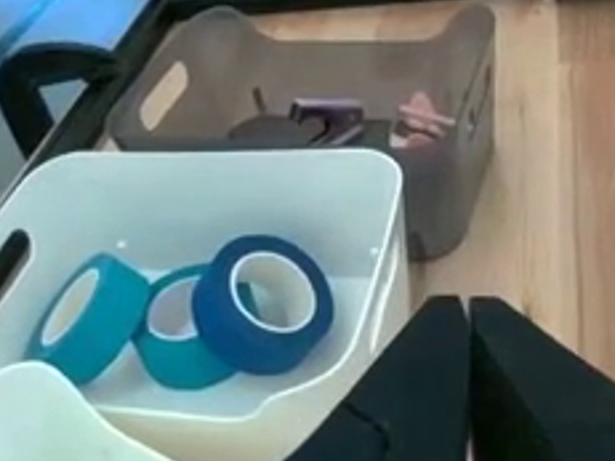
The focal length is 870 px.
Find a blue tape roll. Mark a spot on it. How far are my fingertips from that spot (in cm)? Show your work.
Where the fingertips would meet: at (469, 333), depth ≈ 11.0 cm
Blue tape roll: at (262, 345), depth ≈ 37.6 cm
Forward = object depth - fingertip depth = 37.6 - 11.0 = 26.6 cm
Right of the fingertips ≈ -6.5 cm
Down from the fingertips ≈ 5.2 cm
Straight-line distance = √(forward² + right² + down²) = √(26.6² + (-6.5)² + 5.2²) = 27.9 cm
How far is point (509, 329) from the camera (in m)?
0.094
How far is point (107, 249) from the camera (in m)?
0.455
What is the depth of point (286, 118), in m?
0.577
